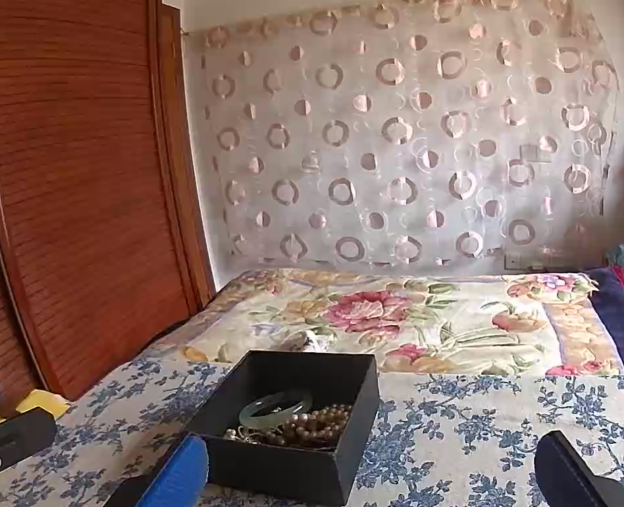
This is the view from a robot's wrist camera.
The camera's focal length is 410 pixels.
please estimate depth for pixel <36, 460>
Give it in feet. 1.1ft
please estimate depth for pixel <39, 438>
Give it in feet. 0.5ft
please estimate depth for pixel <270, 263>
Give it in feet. 8.1ft
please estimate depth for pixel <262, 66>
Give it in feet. 7.0ft
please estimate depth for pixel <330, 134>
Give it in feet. 7.0ft
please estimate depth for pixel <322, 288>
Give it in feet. 4.9ft
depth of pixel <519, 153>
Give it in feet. 6.1ft
